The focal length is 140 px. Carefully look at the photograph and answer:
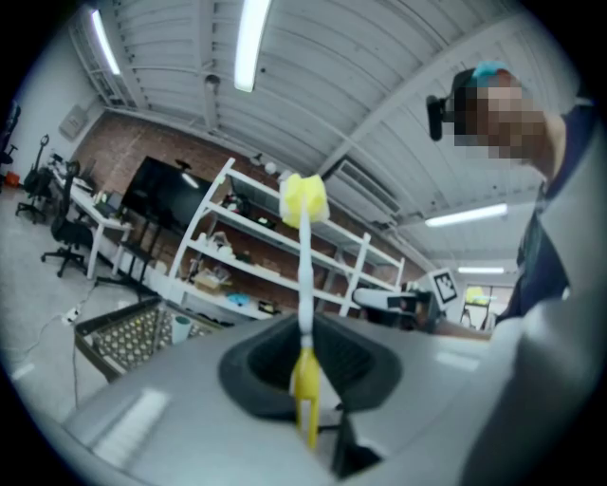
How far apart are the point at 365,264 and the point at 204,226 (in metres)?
2.77

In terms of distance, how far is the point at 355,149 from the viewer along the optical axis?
1644 millimetres

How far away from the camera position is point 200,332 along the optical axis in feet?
1.95

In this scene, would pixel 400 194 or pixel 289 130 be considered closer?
pixel 289 130

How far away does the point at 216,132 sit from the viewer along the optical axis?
172.6 centimetres

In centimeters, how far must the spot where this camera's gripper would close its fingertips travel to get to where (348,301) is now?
181.8

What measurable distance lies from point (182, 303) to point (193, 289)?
0.73m

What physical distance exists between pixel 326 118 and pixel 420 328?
2.03 meters

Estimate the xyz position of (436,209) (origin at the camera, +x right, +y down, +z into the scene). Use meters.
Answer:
(2.229, -0.566, 1.876)

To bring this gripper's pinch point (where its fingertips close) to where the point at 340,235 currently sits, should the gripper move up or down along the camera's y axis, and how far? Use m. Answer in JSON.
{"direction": "up", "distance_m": 0.151}

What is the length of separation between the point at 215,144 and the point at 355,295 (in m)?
2.79

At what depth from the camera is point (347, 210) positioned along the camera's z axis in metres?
2.38

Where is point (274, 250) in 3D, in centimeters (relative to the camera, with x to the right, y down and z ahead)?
(-44.6, 11.0, 207.9)

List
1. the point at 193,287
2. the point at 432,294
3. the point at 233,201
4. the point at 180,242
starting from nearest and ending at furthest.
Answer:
1. the point at 432,294
2. the point at 193,287
3. the point at 233,201
4. the point at 180,242

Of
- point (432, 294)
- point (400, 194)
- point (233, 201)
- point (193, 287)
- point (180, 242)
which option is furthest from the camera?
point (400, 194)

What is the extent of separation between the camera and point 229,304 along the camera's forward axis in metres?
1.23

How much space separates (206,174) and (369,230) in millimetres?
3049

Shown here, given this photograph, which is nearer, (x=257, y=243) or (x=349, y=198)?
(x=257, y=243)

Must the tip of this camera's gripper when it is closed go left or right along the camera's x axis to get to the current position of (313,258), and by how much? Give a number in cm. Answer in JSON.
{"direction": "right", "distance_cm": 12.0}

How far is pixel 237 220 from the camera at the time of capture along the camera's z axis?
52.00 inches

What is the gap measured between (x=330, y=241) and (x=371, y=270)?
3.457 feet

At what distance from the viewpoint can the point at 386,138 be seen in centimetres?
129.8

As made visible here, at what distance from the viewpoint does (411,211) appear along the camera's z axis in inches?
90.04

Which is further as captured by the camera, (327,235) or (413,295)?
(327,235)

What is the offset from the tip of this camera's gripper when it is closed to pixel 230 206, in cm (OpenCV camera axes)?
(-76.5, -42.6, 123.7)

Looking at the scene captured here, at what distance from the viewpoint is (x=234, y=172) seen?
133.7 cm

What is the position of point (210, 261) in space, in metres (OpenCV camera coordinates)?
(-1.226, 0.244, 1.648)
